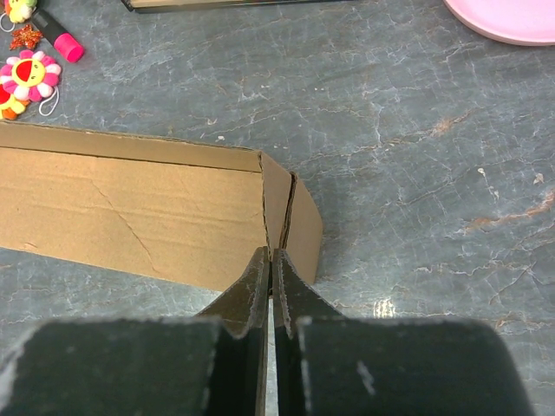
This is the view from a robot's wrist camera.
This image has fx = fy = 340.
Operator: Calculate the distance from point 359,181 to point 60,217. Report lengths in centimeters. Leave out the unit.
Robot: 25.6
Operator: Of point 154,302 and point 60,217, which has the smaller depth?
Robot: point 60,217
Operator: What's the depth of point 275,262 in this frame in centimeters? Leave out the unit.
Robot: 12.6
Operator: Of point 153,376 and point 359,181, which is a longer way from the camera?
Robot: point 359,181
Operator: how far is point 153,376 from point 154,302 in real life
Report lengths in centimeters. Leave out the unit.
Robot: 36.0
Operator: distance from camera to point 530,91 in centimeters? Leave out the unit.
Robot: 32.2
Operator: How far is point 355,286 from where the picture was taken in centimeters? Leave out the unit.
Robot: 32.1
